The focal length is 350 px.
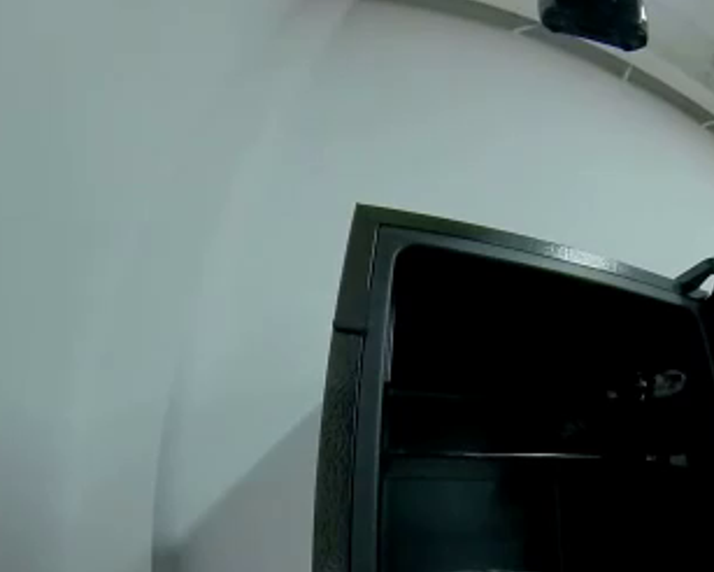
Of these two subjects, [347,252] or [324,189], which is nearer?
[347,252]

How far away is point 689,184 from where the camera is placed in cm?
92.1

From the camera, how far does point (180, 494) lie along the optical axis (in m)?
0.525

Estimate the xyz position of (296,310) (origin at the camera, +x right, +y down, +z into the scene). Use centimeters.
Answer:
(-11.3, 4.3, 69.4)

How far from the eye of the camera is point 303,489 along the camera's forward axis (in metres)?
0.525

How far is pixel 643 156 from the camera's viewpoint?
96.2cm

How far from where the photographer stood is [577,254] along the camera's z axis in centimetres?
30.0

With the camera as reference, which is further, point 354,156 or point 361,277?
point 354,156

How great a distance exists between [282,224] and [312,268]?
0.425 ft

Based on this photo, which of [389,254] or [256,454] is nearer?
[389,254]

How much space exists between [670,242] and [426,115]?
0.779m

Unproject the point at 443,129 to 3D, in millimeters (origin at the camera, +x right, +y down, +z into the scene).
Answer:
(204, -428, 951)

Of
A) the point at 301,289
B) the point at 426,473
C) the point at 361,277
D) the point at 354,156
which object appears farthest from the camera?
the point at 354,156

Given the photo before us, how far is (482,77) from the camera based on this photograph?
110.3cm

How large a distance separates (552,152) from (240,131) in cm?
80.6

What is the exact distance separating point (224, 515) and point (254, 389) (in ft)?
0.708

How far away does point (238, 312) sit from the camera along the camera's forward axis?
0.696 m

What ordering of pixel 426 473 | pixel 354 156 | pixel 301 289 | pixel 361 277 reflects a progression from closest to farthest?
1. pixel 361 277
2. pixel 426 473
3. pixel 301 289
4. pixel 354 156

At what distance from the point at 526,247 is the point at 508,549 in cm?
44.7

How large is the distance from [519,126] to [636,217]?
42.7 centimetres

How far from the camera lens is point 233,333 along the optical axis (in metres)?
0.676

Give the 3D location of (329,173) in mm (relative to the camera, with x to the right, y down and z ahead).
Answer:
(-69, -257, 865)

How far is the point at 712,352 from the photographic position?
0.781 ft
